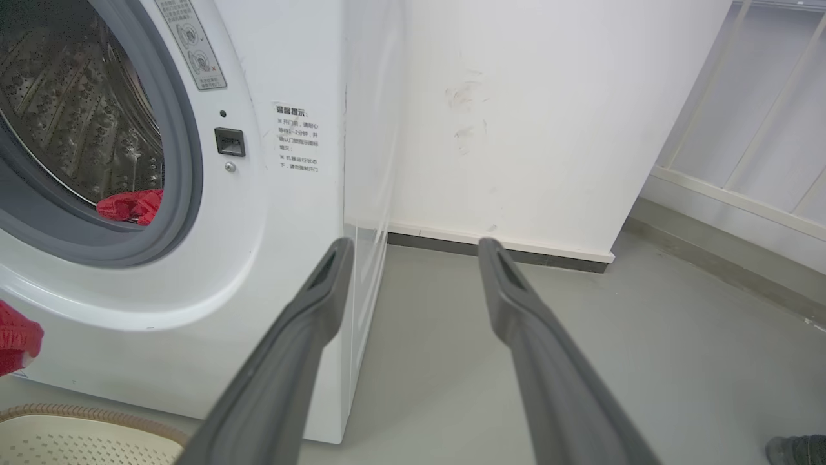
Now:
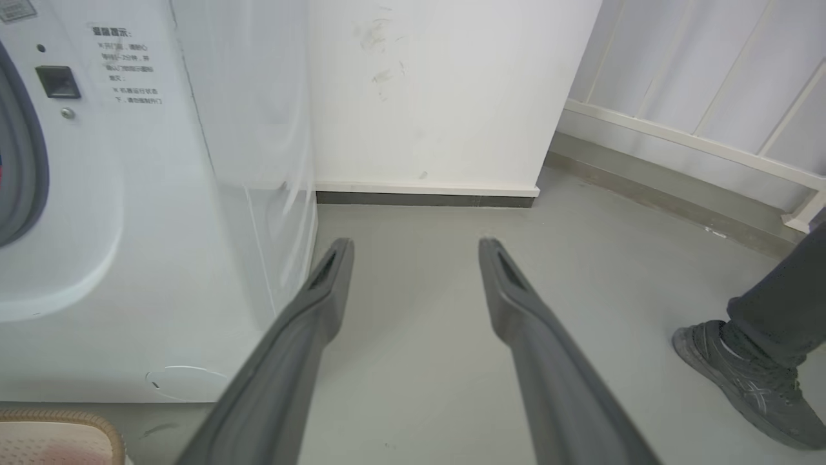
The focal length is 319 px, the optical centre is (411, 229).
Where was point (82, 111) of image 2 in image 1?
[243, 167]
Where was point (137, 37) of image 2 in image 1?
[312, 118]
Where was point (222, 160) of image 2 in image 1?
[348, 218]
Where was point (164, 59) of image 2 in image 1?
[329, 137]
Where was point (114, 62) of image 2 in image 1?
[287, 135]
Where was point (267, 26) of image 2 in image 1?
[386, 94]
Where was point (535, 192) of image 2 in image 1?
[610, 258]
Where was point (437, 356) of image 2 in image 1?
[497, 424]
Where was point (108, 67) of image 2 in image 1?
[281, 138]
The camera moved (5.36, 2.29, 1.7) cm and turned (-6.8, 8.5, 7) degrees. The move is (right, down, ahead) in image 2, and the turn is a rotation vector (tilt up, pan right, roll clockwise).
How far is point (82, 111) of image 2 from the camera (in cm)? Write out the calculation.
Match in image 1: (243, 167)
Lens distortion: too large to triangulate
Estimated depth ≈ 22.3 cm
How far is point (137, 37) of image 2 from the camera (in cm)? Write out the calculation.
Match in image 1: (312, 118)
Lens distortion: too large to triangulate
Estimated depth ≈ 18.7 cm
